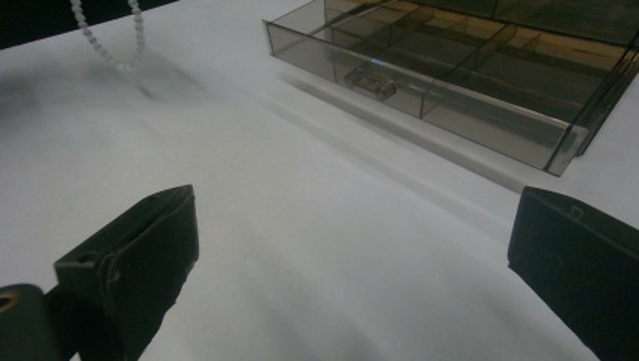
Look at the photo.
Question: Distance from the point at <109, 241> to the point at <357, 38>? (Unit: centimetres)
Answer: It's about 28.1 centimetres.

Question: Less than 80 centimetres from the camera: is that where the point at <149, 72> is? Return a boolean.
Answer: true

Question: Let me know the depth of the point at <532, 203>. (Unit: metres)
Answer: Estimated at 0.080 metres.

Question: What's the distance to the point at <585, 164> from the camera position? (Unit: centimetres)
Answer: It's about 20.8 centimetres away.

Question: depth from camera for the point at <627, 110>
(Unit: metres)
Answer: Maybe 0.243 metres.

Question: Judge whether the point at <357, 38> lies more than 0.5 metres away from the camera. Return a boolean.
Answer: false

